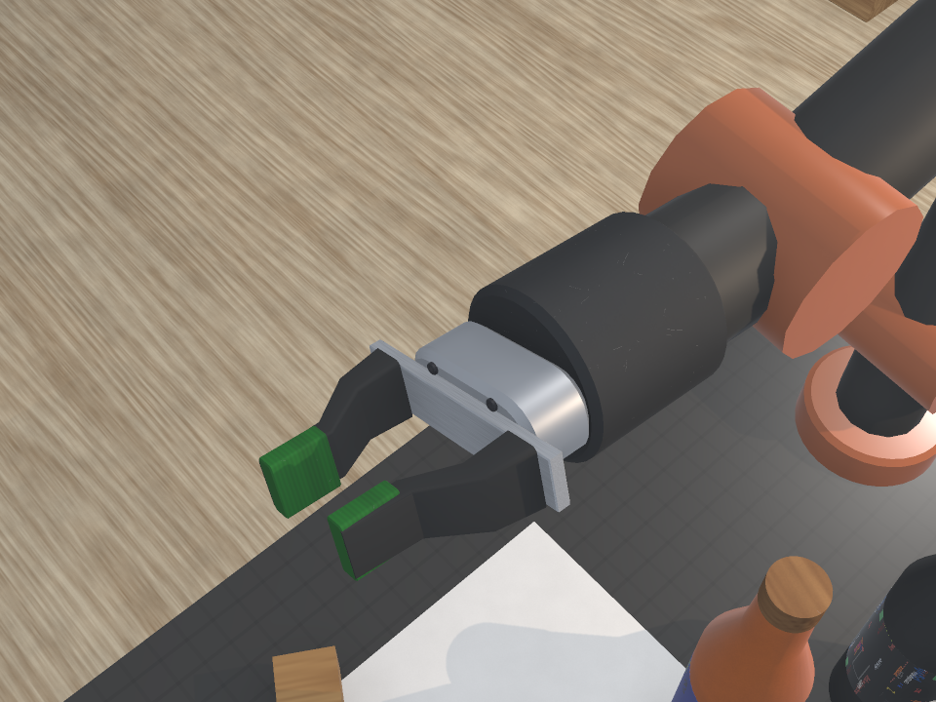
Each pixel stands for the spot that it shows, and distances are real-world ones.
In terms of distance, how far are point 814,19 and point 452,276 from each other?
90.3 centimetres

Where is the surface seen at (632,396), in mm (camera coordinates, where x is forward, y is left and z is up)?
(412, -58, -16)

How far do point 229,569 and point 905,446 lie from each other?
95.4cm

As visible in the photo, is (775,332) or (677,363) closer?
(677,363)

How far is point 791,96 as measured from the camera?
2.033 m

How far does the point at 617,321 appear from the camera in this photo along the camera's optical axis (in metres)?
0.407

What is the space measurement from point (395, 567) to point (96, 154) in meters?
1.369

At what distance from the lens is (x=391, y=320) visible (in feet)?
5.708

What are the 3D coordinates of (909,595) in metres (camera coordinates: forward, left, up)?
(0.613, -0.231, -0.128)

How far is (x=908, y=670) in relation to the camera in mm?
632

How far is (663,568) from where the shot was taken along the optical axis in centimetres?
78.1

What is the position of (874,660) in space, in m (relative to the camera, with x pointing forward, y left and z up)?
(0.658, -0.229, -0.174)

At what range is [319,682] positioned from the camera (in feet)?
2.275

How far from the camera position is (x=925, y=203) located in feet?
6.196

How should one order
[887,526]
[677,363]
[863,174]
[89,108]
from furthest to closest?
[89,108]
[887,526]
[863,174]
[677,363]

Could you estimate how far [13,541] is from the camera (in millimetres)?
1523

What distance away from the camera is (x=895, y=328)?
71.9 centimetres

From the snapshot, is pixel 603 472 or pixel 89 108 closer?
pixel 603 472

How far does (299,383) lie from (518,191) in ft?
1.629

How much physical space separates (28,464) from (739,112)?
1.345m

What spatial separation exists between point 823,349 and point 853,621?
219 millimetres

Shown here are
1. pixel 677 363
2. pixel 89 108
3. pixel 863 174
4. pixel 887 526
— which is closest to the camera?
pixel 677 363
